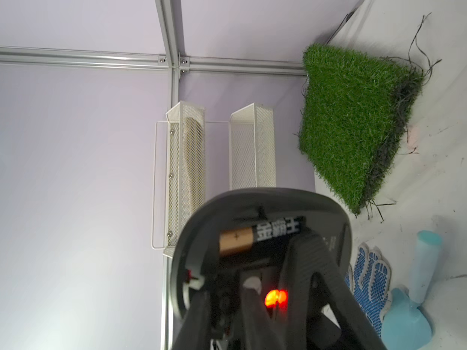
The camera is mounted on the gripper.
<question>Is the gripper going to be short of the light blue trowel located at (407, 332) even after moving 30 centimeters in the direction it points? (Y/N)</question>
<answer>N</answer>
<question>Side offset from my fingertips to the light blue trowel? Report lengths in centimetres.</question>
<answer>26.2 centimeters right</answer>
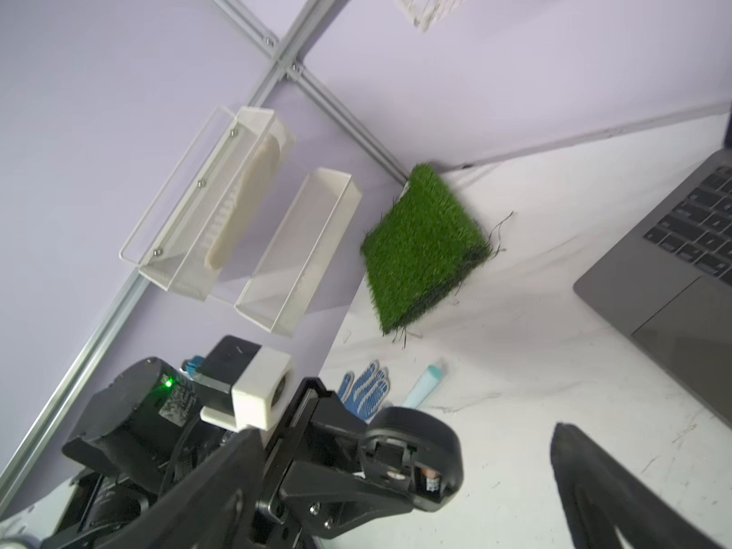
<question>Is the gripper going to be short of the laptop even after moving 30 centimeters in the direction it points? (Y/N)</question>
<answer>N</answer>
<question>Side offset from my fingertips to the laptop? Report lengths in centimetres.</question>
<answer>29.9 centimeters right</answer>
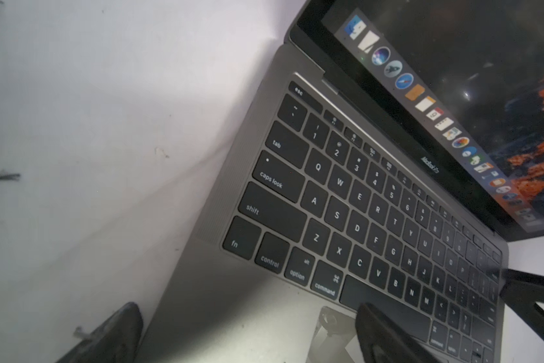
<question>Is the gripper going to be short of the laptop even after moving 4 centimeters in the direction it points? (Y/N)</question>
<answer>Y</answer>
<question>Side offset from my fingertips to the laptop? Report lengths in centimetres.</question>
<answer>10.3 centimeters right</answer>
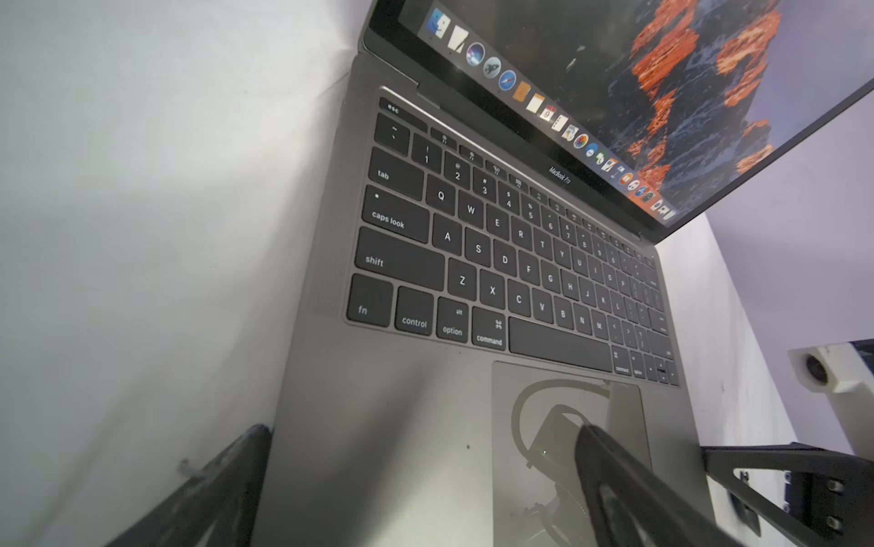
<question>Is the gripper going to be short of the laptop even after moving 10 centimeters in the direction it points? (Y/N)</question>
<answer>Y</answer>
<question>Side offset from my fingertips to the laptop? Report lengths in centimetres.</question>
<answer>7.0 centimeters right</answer>
